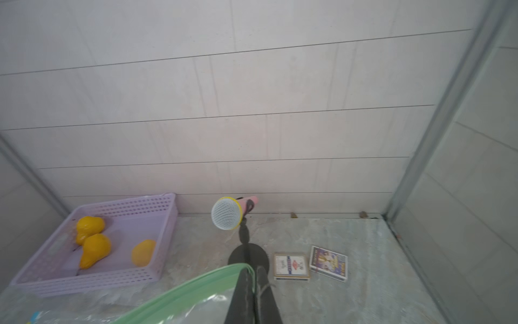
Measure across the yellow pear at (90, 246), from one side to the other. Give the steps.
Physical span ≈ 7.1 cm
Edges: (85, 239), (99, 260)
Span in pixels = √((99 - 85)² + (260 - 239)²) = 25 px
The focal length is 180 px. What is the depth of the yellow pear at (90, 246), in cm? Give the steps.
Depth = focal length · physical span / span in pixels = 180 · 7.1 / 25 = 51.1 cm
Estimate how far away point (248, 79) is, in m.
0.42
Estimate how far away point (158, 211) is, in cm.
65.9
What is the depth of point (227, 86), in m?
0.43
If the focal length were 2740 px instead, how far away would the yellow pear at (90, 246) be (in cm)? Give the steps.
Depth = focal length · physical span / span in pixels = 2740 · 7.1 / 25 = 778.2 cm
